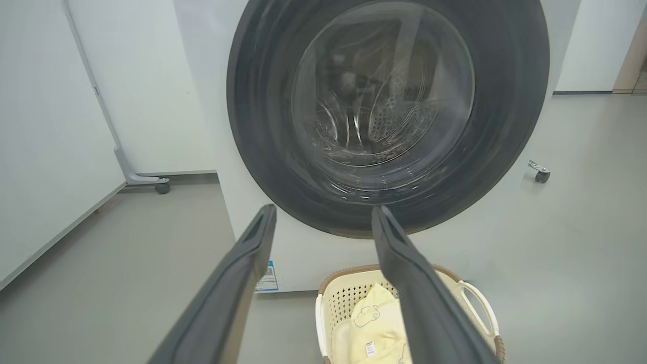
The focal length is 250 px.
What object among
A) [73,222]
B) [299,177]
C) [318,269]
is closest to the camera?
[299,177]

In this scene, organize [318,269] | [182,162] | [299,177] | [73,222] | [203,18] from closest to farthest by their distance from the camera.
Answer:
1. [203,18]
2. [299,177]
3. [318,269]
4. [73,222]
5. [182,162]

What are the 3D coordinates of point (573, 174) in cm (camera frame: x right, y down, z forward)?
(117.9, -0.8, 111.1)

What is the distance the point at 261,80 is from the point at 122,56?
904mm

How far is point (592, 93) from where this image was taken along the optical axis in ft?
8.714

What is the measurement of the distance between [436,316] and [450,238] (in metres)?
0.549

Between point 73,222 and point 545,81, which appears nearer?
point 545,81

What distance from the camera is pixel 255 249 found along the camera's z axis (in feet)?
0.282

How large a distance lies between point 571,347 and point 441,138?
517mm

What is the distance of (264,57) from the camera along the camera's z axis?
346 mm

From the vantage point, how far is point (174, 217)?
95.5 cm

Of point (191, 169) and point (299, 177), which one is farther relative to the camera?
point (191, 169)

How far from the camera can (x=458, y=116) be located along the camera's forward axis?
42.2 centimetres

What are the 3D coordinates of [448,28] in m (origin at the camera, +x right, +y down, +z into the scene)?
(0.183, -0.212, 0.350)

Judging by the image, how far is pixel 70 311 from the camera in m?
0.602

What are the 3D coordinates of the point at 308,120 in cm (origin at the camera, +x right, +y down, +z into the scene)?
(-2.4, -9.7, 43.5)

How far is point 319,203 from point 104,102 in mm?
1088

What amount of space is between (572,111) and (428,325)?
300.0 centimetres

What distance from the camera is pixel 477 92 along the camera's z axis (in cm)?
38.2

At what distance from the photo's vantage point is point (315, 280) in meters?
0.587

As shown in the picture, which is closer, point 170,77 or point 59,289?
point 59,289

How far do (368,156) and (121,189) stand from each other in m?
1.237

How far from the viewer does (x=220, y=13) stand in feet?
1.071
